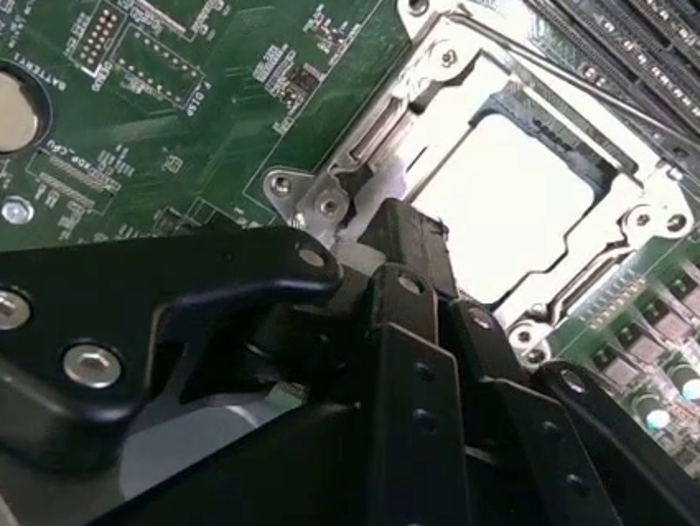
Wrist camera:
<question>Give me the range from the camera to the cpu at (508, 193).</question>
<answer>approximately 16.9 centimetres</answer>
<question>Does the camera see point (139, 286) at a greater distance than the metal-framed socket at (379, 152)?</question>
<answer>no</answer>
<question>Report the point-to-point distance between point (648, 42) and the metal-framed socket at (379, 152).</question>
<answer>approximately 7.0 centimetres</answer>
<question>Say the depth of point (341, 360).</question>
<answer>approximately 11.5 centimetres</answer>
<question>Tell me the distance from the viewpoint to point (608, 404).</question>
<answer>approximately 11.4 centimetres</answer>
